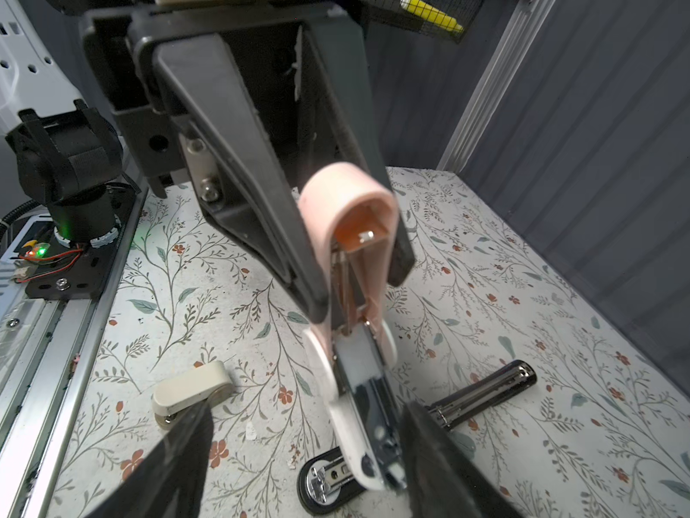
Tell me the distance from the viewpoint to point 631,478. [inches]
about 13.5 inches
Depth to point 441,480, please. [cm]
about 7.2 centimeters
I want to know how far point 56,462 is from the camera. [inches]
about 7.8 inches
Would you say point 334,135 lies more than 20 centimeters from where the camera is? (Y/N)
N
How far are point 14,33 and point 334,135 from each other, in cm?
about 35.3 centimeters
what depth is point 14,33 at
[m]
about 0.218 meters
